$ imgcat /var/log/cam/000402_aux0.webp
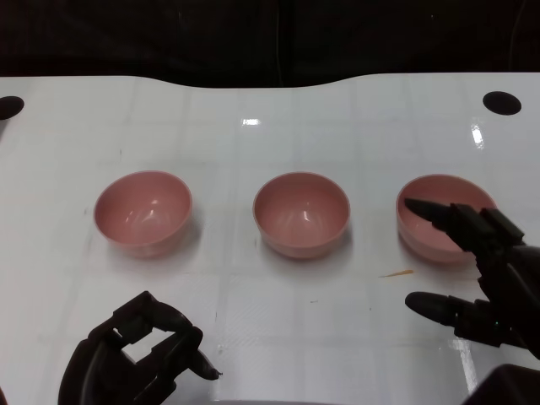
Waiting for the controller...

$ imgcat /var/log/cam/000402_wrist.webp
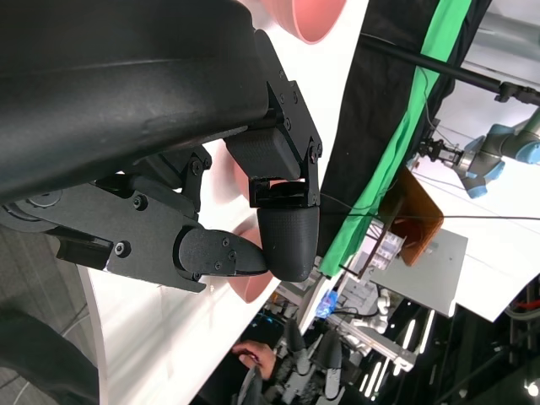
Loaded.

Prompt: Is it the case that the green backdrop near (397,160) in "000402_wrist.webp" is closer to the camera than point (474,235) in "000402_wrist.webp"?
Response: yes

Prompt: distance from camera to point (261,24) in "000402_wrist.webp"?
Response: about 30.9cm

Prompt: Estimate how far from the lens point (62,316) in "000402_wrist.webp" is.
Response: about 122.4cm

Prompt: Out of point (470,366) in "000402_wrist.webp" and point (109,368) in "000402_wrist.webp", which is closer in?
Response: point (109,368) in "000402_wrist.webp"

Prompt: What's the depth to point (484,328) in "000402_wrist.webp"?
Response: about 491.9cm

